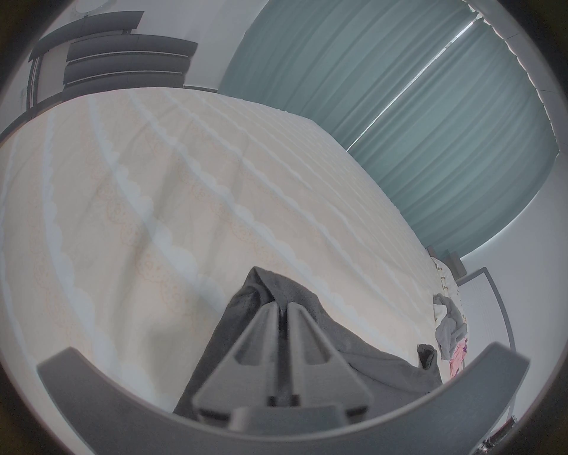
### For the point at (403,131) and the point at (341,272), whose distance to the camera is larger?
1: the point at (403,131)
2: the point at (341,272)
1: the point at (403,131)

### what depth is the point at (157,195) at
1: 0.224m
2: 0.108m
2: 0.108m

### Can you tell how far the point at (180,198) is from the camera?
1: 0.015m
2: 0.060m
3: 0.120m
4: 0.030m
3: 0.120m

